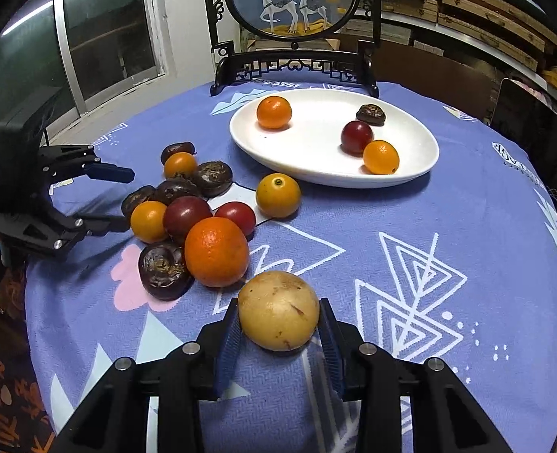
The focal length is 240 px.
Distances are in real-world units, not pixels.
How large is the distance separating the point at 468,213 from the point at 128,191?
0.390 meters

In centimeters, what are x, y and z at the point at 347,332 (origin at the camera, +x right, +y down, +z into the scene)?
(2.7, 4.1, 8.2)

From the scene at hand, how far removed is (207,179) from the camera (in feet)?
0.690

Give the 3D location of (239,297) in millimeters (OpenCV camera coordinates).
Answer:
(-20, 36, 115)

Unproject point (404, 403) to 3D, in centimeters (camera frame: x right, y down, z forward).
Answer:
(7.4, 10.0, 9.2)

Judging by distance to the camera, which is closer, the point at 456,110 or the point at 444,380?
the point at 444,380

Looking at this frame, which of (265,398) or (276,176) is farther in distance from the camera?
(276,176)

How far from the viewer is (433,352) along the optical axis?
0.361ft

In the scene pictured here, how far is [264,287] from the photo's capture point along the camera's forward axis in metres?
0.109

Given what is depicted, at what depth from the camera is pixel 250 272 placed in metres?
0.163

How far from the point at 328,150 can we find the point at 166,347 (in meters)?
0.249

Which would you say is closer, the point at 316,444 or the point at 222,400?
the point at 316,444

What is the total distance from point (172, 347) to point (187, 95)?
1.970 ft

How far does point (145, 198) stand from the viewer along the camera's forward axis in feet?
0.645

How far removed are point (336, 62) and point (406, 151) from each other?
370mm

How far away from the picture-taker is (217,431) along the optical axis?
0.089m

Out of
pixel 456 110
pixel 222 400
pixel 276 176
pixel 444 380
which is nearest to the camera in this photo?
pixel 444 380

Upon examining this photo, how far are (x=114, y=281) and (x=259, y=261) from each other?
126 mm

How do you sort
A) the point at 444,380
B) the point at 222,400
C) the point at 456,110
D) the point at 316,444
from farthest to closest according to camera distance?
the point at 456,110, the point at 222,400, the point at 316,444, the point at 444,380

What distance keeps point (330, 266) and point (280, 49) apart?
547 millimetres

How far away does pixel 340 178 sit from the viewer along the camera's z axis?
0.178 m

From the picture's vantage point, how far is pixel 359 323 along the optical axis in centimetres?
13.2

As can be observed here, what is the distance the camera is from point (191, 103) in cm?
45.3
